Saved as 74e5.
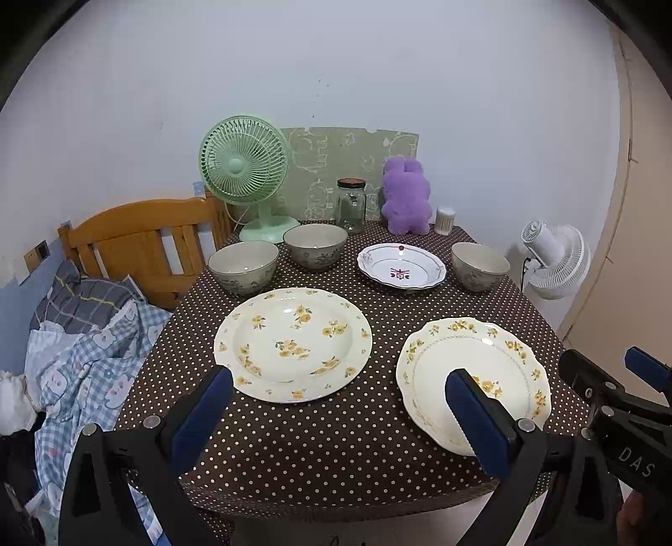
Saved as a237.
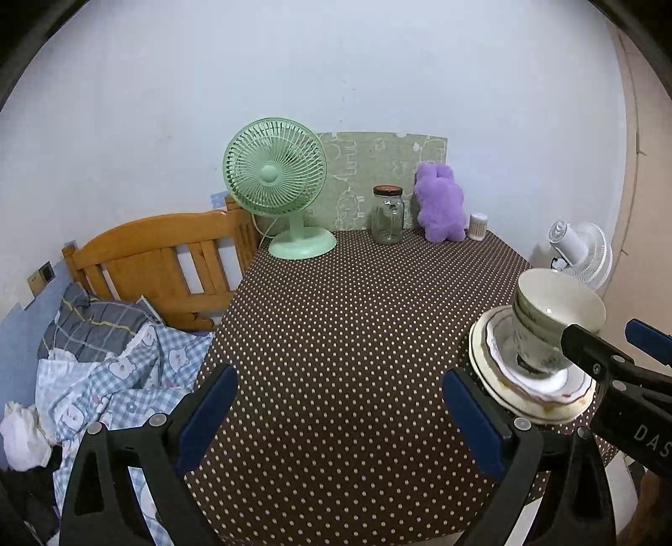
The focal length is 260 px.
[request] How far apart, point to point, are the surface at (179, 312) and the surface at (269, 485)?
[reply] ~828 millimeters
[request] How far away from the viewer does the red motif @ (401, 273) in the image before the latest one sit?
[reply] ~491 millimeters
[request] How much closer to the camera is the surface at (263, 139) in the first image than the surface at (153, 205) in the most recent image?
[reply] 193 millimeters
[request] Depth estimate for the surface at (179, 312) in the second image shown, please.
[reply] ~827 millimeters
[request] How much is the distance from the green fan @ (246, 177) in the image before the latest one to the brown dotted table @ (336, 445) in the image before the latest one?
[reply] ~506 millimeters
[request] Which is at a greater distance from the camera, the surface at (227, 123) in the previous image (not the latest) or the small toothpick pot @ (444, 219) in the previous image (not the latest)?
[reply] the small toothpick pot @ (444, 219) in the previous image (not the latest)
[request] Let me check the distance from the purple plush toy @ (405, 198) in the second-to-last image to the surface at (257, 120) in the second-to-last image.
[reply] ~409 millimeters
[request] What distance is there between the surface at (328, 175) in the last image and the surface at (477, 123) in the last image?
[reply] ~476 millimeters
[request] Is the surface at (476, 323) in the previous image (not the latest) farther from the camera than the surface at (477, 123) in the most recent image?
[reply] no
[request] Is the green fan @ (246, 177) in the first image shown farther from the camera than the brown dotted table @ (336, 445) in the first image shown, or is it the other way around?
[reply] the green fan
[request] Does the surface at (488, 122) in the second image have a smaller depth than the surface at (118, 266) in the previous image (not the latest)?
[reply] yes
